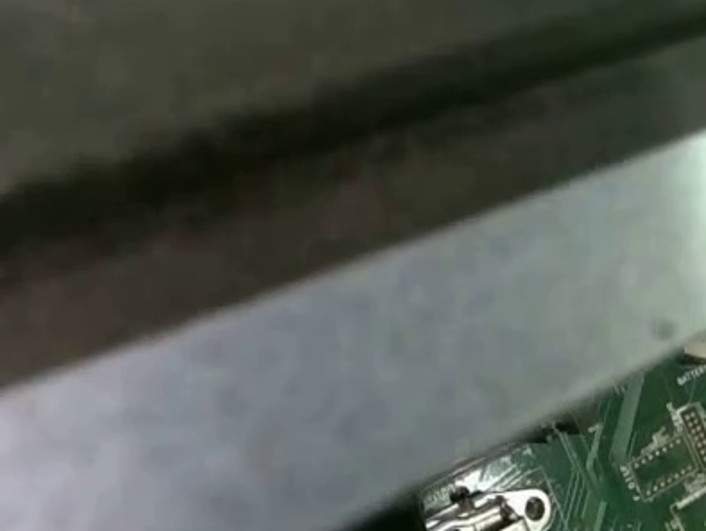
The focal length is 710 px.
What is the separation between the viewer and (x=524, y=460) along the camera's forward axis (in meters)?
0.18

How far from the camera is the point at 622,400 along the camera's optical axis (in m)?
0.19

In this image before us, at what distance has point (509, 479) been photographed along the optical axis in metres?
0.18

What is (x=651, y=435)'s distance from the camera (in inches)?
7.71

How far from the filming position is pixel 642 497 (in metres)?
0.19

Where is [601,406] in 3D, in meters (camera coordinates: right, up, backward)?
(0.067, -0.038, -0.193)

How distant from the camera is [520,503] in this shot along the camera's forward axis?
0.591 feet

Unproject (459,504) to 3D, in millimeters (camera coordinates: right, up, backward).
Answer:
(26, -58, -174)

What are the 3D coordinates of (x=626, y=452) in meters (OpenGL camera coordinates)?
(0.073, -0.050, -0.193)

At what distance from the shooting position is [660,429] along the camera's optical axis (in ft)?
0.65

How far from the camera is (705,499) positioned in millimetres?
197

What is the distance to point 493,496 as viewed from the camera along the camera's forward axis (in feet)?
0.58
